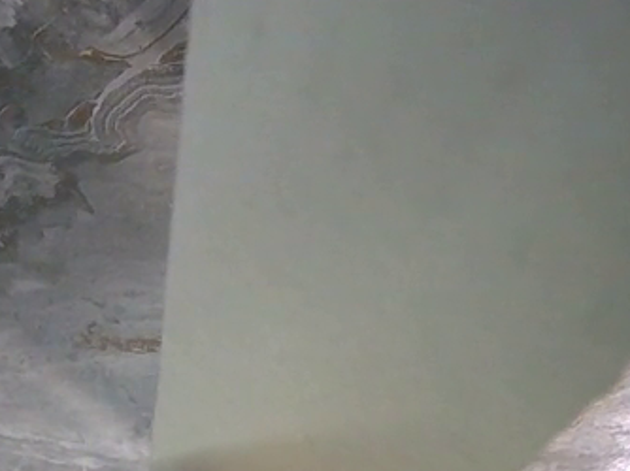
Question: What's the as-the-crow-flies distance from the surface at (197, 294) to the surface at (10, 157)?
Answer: 20.4 centimetres

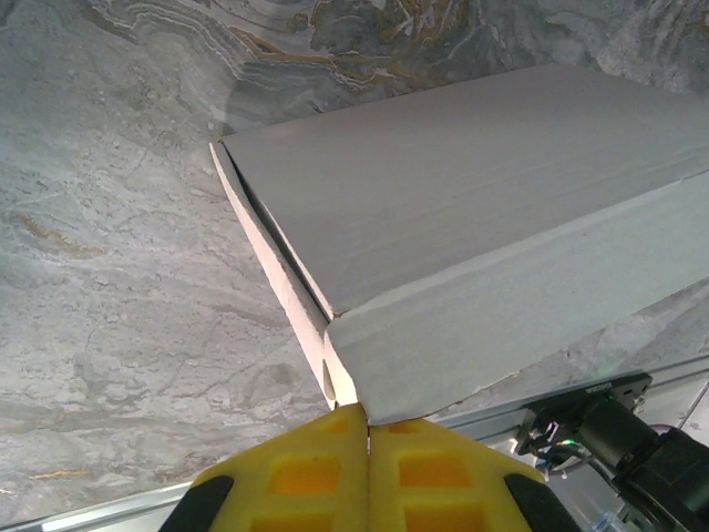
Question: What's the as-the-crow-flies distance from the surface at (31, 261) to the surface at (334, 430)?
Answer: 17.1 centimetres

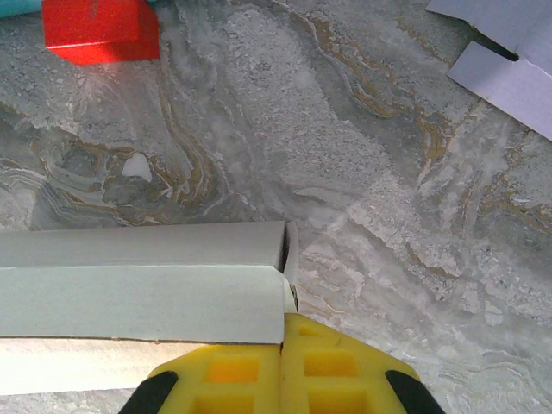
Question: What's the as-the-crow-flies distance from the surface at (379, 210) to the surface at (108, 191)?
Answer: 18.5 centimetres

